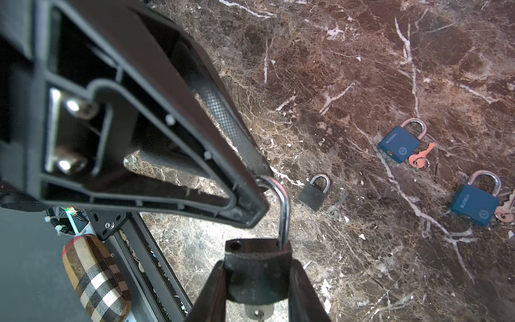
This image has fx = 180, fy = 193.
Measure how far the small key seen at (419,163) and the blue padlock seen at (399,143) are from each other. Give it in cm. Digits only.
3.8
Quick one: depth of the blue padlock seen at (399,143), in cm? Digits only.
24.9
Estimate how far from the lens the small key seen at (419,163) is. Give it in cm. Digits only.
24.9
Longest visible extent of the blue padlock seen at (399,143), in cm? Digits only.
6.7
